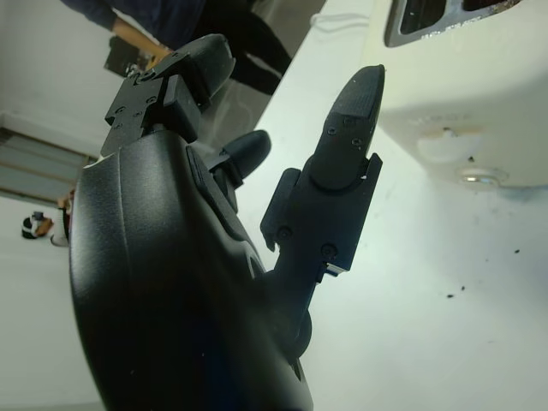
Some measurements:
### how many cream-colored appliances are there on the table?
just one

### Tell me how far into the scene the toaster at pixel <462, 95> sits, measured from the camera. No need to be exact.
About 15 cm.

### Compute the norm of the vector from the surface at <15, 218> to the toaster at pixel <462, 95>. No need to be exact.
About 305 cm.

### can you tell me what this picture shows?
a black robotic hand is held over a white table beside a cream-colored appliance with slots in the top, with a person in dark clothes in the background.

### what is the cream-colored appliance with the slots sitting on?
it's sitting on a white table.

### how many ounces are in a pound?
there are 16 ounces in a pound.

